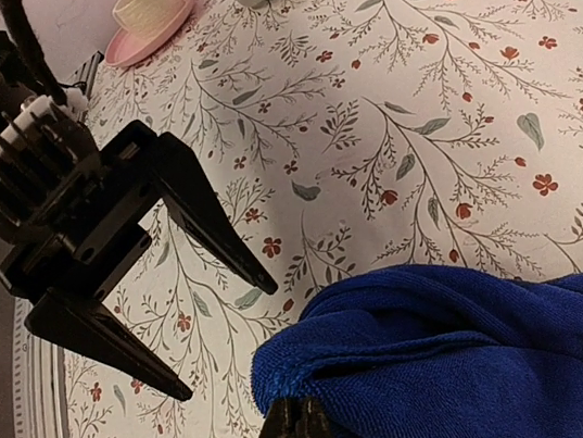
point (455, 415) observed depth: 112mm
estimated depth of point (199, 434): 237mm
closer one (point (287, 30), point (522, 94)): point (522, 94)
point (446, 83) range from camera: 267mm
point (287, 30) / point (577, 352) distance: 406mm
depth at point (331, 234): 260mm
